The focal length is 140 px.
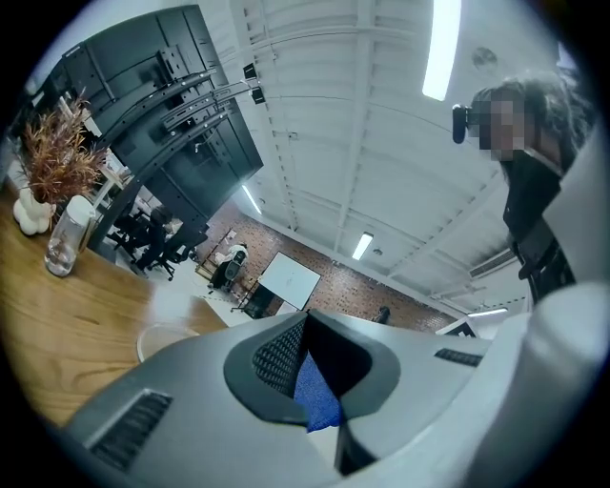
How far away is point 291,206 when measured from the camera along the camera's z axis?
359.0cm

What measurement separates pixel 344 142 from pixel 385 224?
1.613m

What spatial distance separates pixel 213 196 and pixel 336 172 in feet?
6.274

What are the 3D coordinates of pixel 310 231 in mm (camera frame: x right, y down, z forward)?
(115, -276, 4155)

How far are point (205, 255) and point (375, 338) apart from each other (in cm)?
483.9

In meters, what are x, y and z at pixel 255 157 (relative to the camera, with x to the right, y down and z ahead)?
(-0.355, -0.586, 0.899)

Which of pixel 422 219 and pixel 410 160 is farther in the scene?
pixel 422 219

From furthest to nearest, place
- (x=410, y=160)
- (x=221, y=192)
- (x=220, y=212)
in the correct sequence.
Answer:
(x=220, y=212) > (x=410, y=160) > (x=221, y=192)

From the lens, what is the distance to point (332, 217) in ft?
10.299

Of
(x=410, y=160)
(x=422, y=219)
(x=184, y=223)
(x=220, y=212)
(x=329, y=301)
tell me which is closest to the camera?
(x=184, y=223)

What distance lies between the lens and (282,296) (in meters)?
2.875

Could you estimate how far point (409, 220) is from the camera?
2.068 m

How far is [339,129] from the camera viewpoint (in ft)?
4.966

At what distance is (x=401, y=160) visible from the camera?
1.416 m

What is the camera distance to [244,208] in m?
4.586

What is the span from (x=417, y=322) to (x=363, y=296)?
1720 millimetres

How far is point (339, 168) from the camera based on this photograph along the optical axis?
6.657ft

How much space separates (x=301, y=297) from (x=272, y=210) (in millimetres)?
2686

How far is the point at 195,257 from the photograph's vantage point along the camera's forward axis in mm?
3699

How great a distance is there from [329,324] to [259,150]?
125.04 inches

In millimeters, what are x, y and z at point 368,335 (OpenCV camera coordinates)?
(33, 51, 64)

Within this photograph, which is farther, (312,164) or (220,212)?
(220,212)
